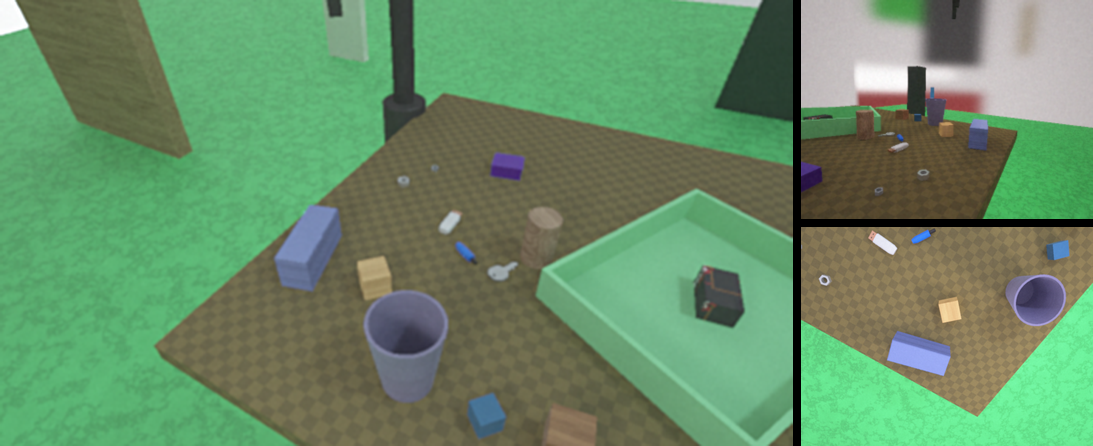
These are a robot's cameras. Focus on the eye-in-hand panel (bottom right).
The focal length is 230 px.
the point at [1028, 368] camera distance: 50 inches
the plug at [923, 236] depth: 15 inches
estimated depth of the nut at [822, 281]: 16 inches
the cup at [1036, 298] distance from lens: 16 inches
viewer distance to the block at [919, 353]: 16 inches
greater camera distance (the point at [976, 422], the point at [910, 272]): The point at [976, 422]
